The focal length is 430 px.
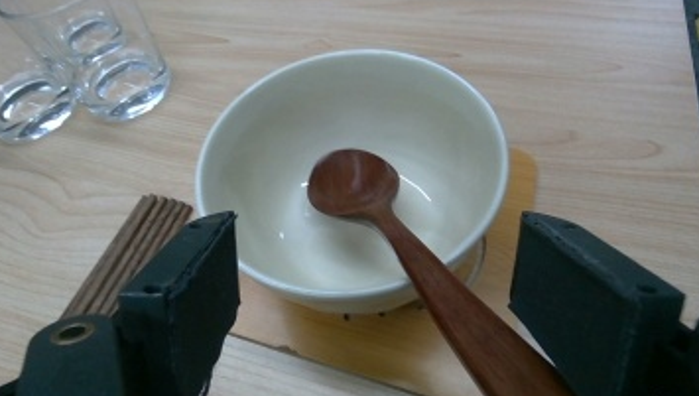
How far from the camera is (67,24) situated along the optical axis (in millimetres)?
238

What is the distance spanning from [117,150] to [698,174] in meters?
0.339

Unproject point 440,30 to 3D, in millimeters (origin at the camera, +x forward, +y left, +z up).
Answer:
(310, -64, 119)

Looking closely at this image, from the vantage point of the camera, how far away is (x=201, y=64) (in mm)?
323

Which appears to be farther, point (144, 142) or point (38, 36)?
point (144, 142)

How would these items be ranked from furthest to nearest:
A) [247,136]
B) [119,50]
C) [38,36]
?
[119,50] > [38,36] > [247,136]

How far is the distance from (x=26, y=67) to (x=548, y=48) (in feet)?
1.118

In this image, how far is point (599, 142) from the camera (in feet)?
0.784

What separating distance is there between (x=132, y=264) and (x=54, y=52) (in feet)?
0.454

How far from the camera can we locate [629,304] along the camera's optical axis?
0.208 ft

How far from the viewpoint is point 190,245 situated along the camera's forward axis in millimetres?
82

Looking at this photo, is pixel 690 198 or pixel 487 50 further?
pixel 487 50

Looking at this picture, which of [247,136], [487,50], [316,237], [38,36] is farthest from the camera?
[487,50]

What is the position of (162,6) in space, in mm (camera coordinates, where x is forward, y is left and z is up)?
(375, 165, 168)

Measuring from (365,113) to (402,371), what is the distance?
0.401 feet

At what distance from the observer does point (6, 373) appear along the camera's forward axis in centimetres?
20.3

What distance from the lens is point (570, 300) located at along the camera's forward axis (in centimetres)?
7.6

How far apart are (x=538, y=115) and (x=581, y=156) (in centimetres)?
3.6

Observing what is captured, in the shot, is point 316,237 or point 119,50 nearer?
point 316,237

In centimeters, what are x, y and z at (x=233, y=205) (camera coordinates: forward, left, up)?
(18.1, 4.9, -0.3)

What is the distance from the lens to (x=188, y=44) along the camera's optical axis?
33.9 centimetres

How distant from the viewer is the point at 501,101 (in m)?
0.265

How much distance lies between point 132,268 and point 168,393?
17.9 cm
